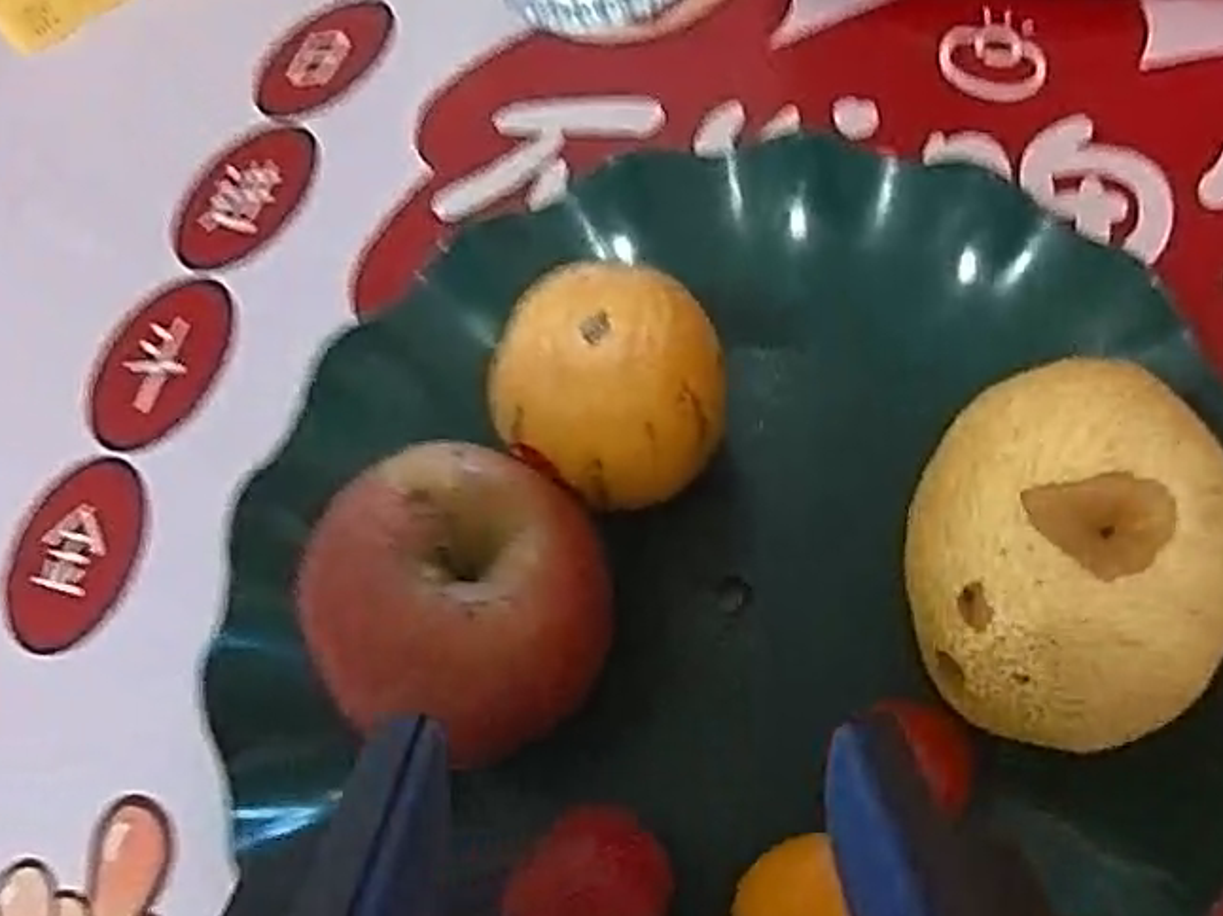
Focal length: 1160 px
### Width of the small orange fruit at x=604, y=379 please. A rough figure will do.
53 millimeters.

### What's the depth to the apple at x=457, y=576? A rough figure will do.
220 millimeters.

